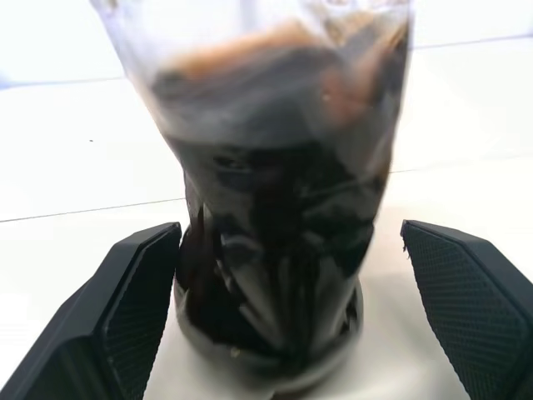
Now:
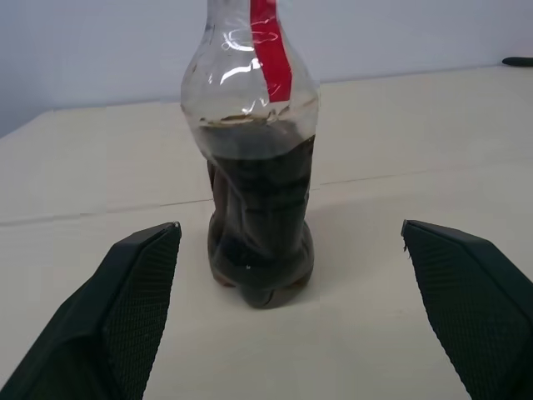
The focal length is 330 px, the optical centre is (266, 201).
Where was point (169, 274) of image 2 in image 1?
on the gripper
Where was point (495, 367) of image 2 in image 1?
on the gripper
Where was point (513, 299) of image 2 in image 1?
on the gripper
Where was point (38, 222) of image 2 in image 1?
out of view
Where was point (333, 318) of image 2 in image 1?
out of view
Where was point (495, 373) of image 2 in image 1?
on the gripper
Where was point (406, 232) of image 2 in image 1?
on the gripper
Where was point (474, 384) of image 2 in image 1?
on the gripper
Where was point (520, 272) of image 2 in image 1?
on the gripper
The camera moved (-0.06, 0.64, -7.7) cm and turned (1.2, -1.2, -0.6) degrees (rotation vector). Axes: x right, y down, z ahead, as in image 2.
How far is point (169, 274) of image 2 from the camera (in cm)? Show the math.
In image 1: it moves with the camera, so can't triangulate
Estimated depth ≈ 9.2 cm
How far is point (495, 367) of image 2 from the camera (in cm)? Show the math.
In image 1: it moves with the camera, so can't triangulate
Estimated depth ≈ 6.3 cm
